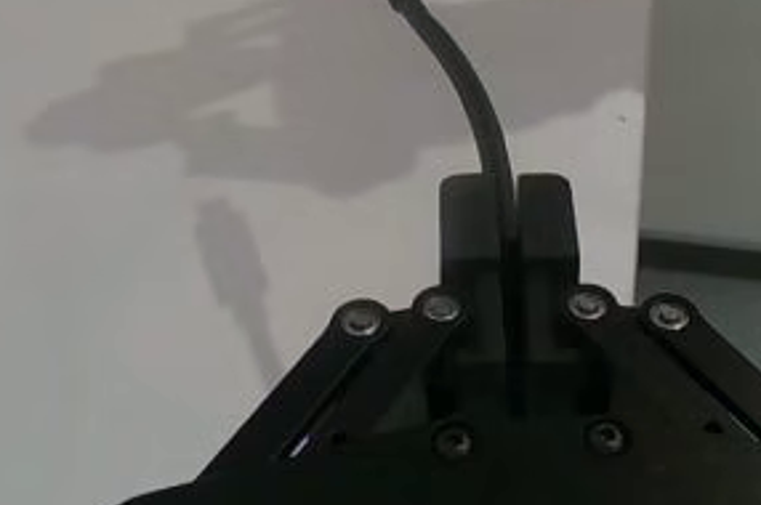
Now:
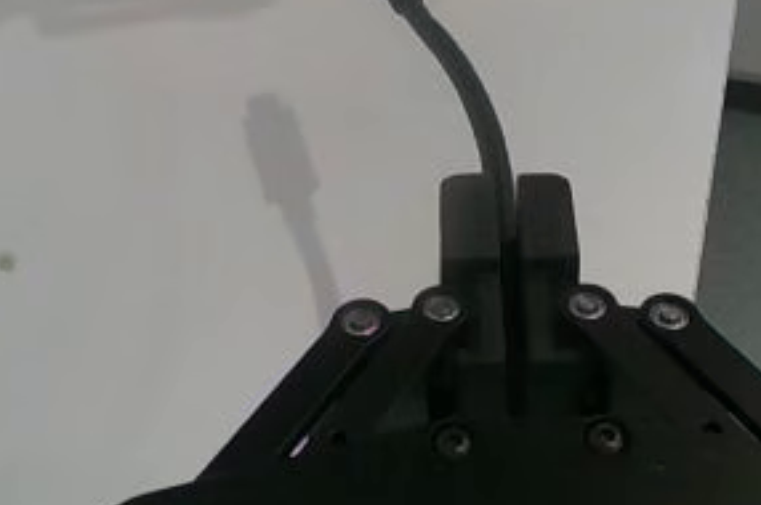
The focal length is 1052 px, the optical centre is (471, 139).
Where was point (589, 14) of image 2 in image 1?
hidden
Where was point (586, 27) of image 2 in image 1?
hidden
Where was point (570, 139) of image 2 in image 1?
hidden
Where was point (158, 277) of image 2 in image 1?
out of view
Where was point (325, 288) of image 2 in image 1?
out of view
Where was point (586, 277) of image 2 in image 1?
out of view
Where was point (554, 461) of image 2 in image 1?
on the gripper
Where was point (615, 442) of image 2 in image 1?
on the gripper
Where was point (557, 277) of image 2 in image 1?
on the gripper
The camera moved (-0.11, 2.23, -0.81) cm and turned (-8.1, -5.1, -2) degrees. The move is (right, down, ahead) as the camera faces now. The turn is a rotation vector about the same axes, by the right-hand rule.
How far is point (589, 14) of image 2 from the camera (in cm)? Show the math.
In image 1: hidden, so can't triangulate
Depth by eye ≈ 32.1 cm
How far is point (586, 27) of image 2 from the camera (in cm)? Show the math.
In image 1: hidden, so can't triangulate
Depth by eye ≈ 31.8 cm
